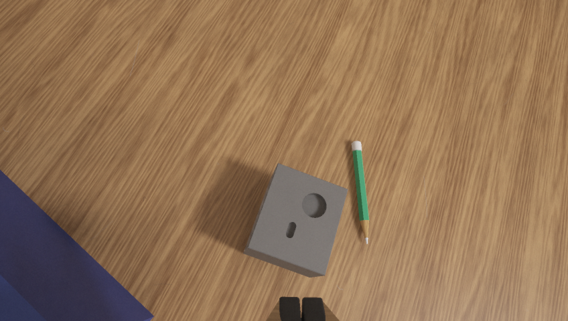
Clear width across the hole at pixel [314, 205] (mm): 18
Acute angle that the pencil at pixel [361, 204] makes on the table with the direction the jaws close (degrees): 87
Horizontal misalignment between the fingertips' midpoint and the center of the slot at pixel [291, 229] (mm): 50
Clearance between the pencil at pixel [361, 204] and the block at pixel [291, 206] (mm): 21
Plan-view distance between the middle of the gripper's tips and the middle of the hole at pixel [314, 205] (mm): 72
